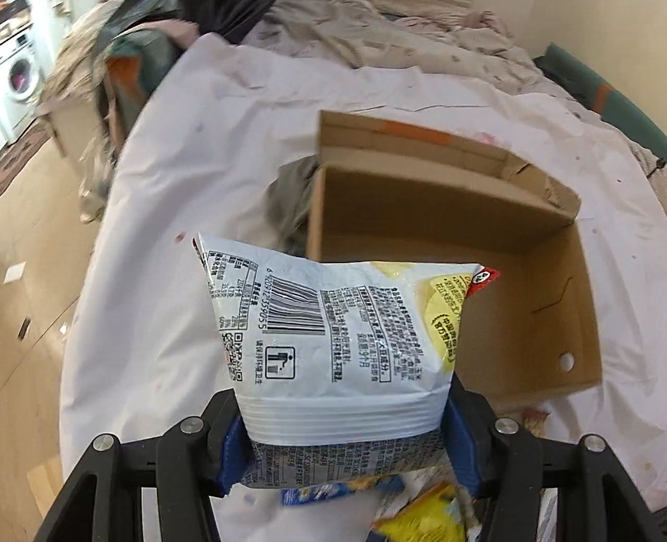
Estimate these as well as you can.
> is the white snack bag at (341, 333) more distant from the lens than the open cardboard box at (518, 281)
(Y/N)
N.
> Does point (293, 520) lie farther from the camera than point (369, 48)? (Y/N)
N.
> Let me know the depth of point (440, 98). In cm, please. Roughly is fine. Reply in plain English.
Relative to the camera, point (440, 98) sits at a depth of 64 cm.
